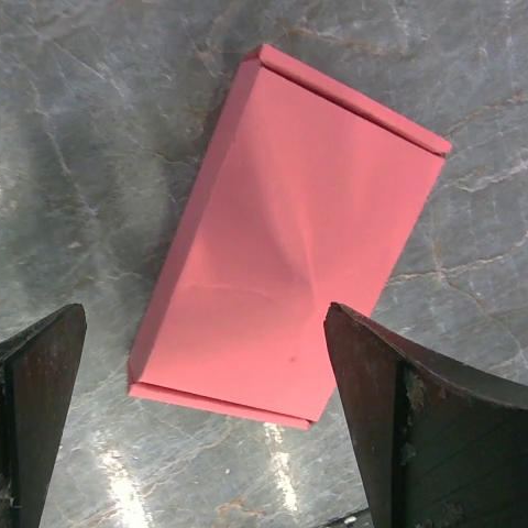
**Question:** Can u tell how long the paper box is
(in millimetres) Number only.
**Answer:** 127

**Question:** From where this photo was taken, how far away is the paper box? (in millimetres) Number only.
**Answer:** 148

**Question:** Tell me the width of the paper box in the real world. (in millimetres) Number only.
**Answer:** 82

